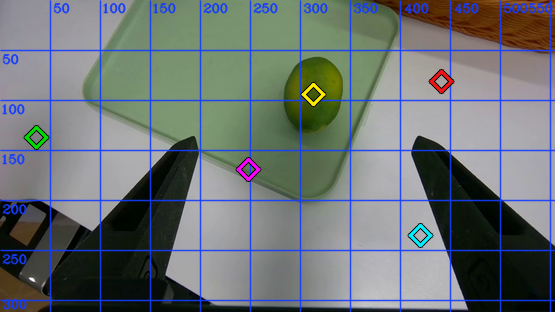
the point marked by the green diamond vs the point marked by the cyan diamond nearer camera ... point marked by the cyan diamond
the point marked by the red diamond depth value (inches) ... 13.1
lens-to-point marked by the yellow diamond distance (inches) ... 11.2
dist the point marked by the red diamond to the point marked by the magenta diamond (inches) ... 10.0
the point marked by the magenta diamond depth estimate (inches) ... 13.4
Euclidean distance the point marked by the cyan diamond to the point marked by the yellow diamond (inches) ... 7.3
